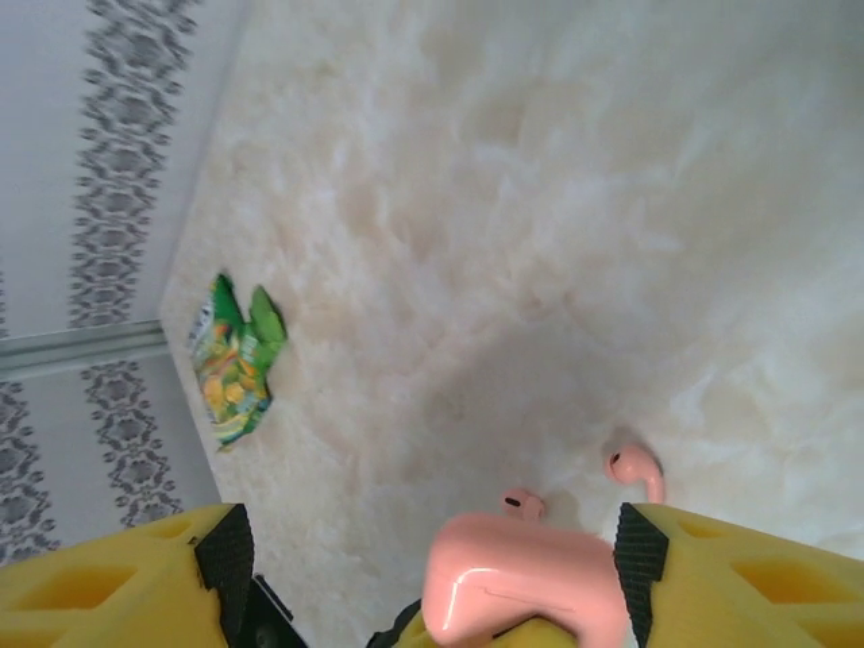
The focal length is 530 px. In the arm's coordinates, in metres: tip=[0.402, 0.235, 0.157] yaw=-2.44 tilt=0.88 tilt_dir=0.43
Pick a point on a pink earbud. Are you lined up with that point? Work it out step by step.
Pink earbud: at (631, 465)
Spot straight below the gripper: (747, 362)
Offset right in the image ≈ -0.033 m
Offset up in the image ≈ -0.048 m
Image right, in the arm's axes = (cos(yaw), sin(yaw)) = (cos(-2.44), sin(-2.44)) = (-0.764, -0.645)
Image up, in the arm's axes = (-sin(yaw), cos(yaw)) = (0.645, -0.764)
Move = offset right · image right + offset up · image up = -0.033 · (-0.764, -0.645) + (-0.048) · (0.645, -0.764) = (-0.006, 0.058) m
New position = tip + move = (0.402, 0.235) + (-0.006, 0.058) = (0.396, 0.293) m
Distance to move = √((-0.006)² + 0.058²) = 0.058 m
Lined up (within 0.02 m)? 0.058 ≥ 0.02, so no
